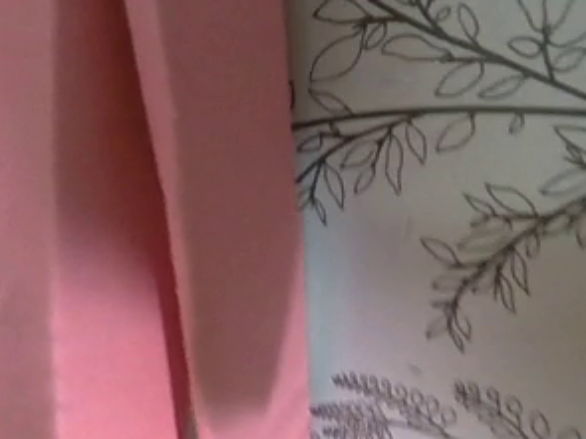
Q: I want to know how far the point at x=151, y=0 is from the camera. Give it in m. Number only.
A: 0.078
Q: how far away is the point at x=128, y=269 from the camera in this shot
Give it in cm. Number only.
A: 8.9
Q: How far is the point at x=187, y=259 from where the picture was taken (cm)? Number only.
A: 8.8
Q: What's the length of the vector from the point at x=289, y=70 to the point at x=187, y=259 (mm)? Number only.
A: 33
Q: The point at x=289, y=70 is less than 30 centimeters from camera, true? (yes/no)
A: yes
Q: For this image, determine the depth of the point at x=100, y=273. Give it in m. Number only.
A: 0.087
